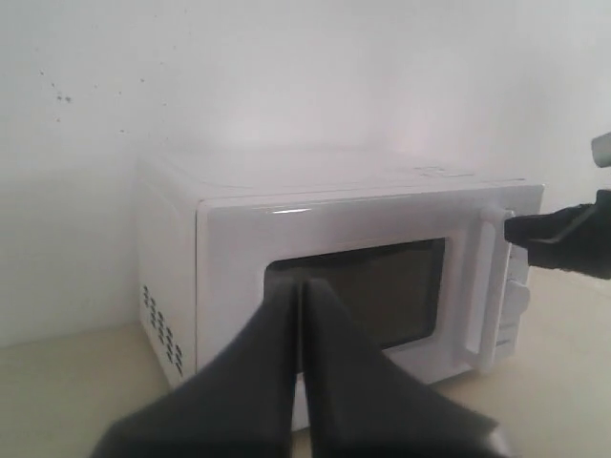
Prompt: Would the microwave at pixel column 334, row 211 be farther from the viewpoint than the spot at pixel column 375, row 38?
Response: Nope

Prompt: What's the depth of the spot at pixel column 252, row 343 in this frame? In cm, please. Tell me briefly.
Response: It's 8.2 cm away.

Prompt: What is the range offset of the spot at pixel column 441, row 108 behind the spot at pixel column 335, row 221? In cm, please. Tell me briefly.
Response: Something like 45.7 cm.

